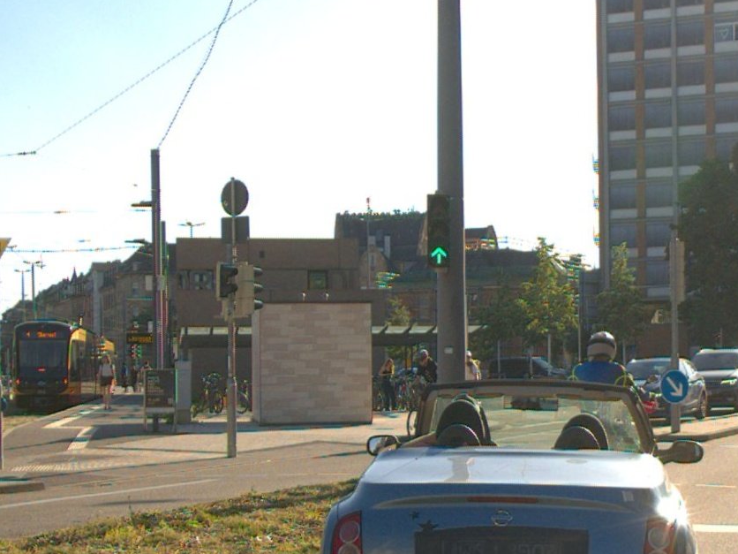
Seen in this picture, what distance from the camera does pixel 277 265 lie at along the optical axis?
7272 cm

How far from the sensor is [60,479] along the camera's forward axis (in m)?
20.6

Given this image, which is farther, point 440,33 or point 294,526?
point 440,33

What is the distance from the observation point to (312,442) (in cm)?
2751

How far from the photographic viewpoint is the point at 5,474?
2115 centimetres

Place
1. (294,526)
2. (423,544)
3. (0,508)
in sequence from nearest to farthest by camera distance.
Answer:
(423,544) < (294,526) < (0,508)

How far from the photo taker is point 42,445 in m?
27.2

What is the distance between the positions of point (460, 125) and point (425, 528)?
11177mm

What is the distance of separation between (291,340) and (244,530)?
23382 millimetres

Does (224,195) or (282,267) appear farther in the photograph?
(282,267)

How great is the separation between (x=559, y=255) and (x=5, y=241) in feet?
112

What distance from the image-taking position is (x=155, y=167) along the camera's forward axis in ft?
132

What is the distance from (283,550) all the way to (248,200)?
15.1m

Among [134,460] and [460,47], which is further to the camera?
[134,460]

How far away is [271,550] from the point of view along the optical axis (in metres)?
10.5

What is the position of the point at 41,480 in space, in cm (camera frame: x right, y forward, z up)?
(-463, 2056, -275)

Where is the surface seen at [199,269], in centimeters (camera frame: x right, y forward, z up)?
(-844, 7222, 35)

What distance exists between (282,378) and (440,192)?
18.8 meters

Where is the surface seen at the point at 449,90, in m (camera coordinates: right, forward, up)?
(0.94, 16.56, 2.04)

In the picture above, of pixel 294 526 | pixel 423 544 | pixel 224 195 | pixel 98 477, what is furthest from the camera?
pixel 224 195

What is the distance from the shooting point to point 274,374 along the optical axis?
34575 mm

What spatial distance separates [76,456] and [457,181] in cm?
1125

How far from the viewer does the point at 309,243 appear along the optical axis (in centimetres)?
7299
